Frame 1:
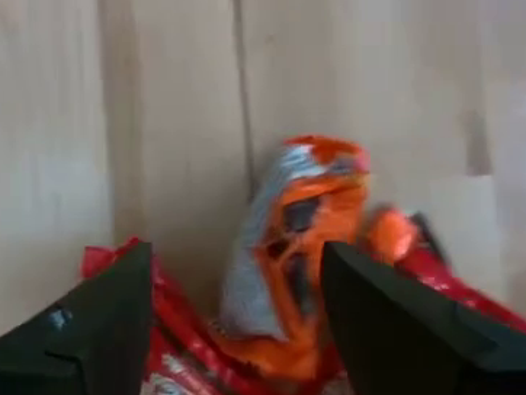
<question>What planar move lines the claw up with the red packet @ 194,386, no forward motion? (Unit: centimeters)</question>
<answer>left: 1.4 / down: 4.0</answer>
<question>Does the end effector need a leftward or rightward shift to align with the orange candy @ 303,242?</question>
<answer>right</answer>
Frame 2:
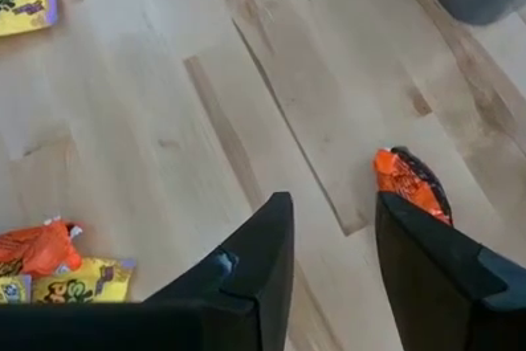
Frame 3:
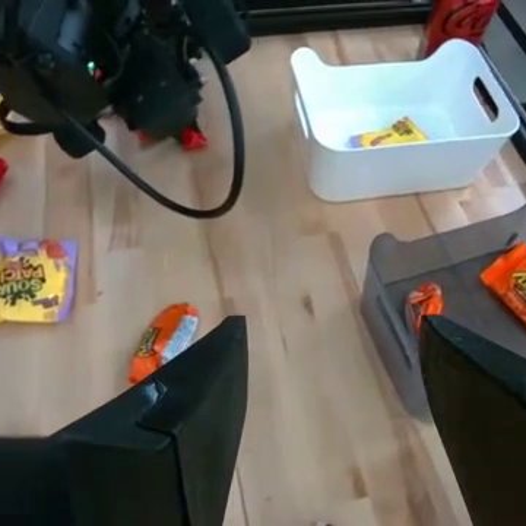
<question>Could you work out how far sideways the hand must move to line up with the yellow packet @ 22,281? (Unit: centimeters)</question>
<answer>left: 23.4</answer>
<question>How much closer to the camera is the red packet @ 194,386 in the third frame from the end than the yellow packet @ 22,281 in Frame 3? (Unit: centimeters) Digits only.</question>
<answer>25.1</answer>
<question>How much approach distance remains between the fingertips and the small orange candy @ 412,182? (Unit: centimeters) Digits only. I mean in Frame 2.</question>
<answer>13.2</answer>
